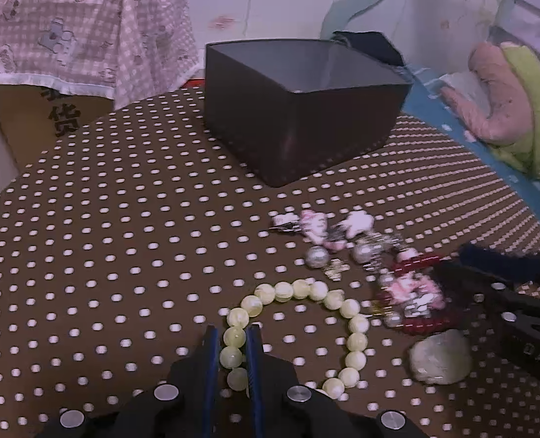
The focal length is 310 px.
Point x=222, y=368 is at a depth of 0.118 m.
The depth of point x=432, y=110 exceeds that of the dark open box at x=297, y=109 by 1.049 m.
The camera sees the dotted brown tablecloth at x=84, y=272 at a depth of 0.133 m.
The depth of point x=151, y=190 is 0.177 m.
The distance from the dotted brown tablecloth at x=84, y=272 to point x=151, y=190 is 0.066 m.
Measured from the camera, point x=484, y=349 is 0.145 m away.
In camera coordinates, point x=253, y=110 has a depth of 0.178 m.
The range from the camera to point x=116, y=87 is 0.559 m.
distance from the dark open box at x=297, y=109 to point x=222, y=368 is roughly 0.133 m
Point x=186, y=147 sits 0.213 m from the camera.
